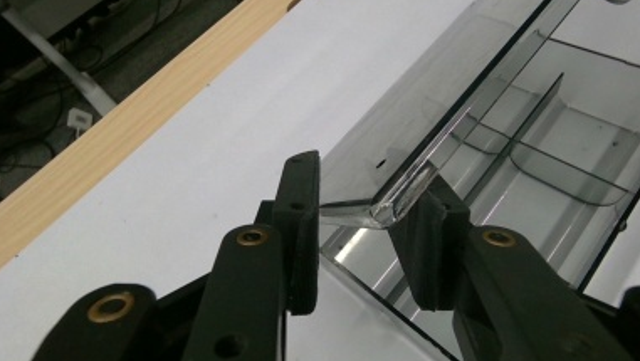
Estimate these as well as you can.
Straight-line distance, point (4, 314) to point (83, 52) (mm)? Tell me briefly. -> 1781 millimeters
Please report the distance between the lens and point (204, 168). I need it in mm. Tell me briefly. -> Depth: 281 millimeters.
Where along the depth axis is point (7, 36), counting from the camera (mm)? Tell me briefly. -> Around 1576 millimeters.
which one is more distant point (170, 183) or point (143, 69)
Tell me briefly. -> It would be point (143, 69).
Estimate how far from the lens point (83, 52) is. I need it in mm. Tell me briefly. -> It's 1666 millimeters away.
